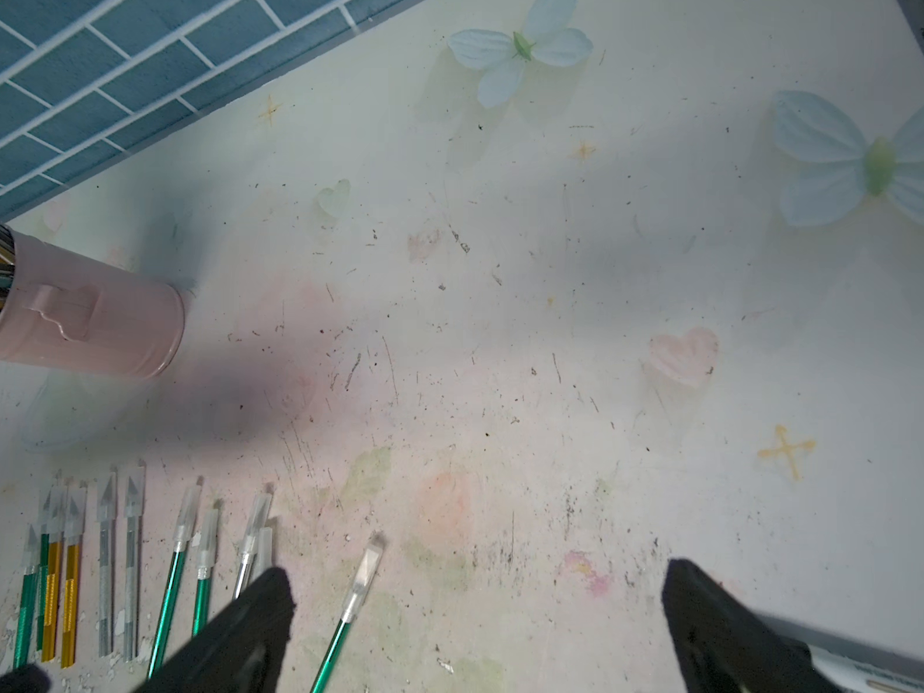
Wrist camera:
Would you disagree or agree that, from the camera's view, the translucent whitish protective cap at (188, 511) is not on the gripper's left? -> disagree
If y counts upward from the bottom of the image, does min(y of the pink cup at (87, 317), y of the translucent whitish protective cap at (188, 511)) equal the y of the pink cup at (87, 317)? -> no
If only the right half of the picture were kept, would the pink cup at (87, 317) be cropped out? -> yes
